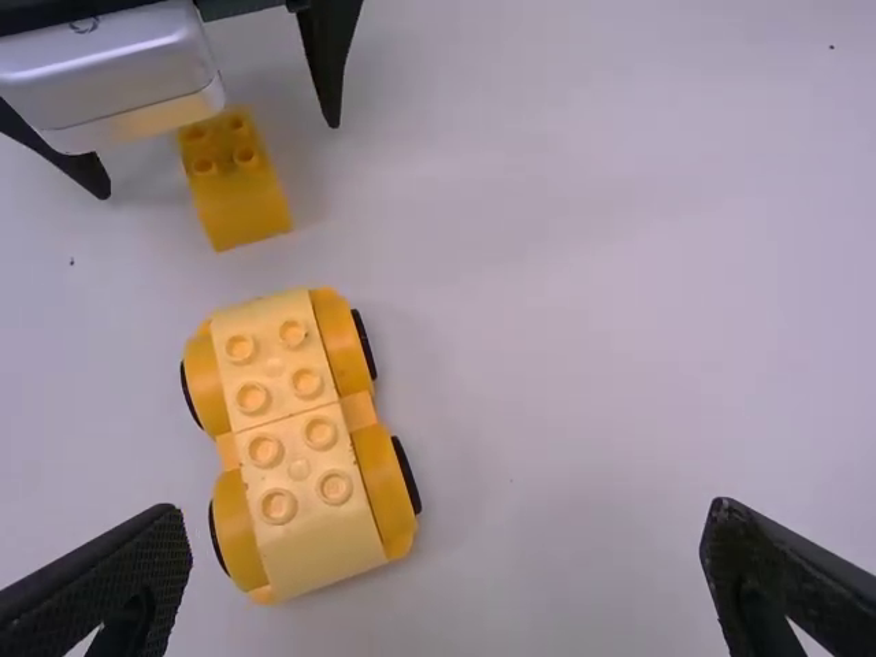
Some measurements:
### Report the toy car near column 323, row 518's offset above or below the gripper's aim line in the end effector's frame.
down: 3.7 cm

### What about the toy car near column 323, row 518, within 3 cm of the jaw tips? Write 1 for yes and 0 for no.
0

